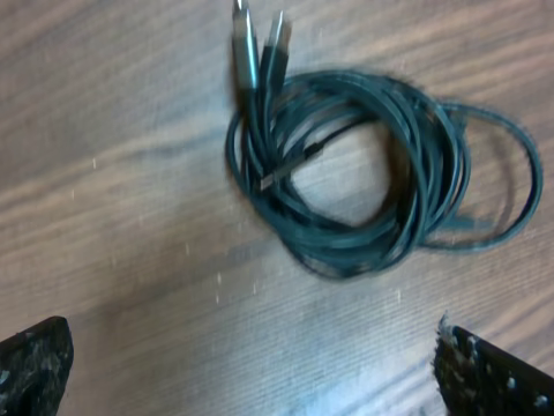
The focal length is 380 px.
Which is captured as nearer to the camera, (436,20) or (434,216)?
(434,216)

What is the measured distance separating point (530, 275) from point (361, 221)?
4.03 inches

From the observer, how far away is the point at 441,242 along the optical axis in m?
0.21

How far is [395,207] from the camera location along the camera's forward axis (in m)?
0.20

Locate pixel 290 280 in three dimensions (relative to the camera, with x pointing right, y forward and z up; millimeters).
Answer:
(7, 202, -39)

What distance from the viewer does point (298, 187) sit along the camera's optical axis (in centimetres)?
20.0

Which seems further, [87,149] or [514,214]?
[514,214]

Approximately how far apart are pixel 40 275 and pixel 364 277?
0.17 m

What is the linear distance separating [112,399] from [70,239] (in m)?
0.09

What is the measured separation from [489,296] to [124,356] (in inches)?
8.02

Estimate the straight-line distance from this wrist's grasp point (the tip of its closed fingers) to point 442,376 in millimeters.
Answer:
48

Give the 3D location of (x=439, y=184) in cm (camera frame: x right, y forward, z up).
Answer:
(7.7, 18.1, 1.1)

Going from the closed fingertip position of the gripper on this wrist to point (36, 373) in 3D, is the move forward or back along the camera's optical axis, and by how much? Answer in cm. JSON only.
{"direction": "back", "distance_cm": 1.7}

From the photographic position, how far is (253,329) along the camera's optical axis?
0.20 meters

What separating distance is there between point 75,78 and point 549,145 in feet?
0.85

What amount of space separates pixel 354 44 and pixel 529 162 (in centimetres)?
11.0

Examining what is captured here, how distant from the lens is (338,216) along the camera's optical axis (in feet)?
0.67

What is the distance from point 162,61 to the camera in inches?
7.50

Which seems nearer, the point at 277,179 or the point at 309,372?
the point at 277,179

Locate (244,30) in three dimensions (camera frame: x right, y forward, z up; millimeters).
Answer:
(-14, 157, 75)

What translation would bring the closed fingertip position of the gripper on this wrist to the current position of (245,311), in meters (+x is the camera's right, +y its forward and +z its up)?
(-0.012, 0.106, -0.022)

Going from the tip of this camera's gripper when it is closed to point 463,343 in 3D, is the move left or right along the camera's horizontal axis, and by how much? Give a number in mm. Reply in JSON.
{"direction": "right", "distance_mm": 48}

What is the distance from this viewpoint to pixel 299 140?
0.20m

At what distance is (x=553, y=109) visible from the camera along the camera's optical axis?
21.3cm

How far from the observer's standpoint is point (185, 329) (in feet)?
0.65
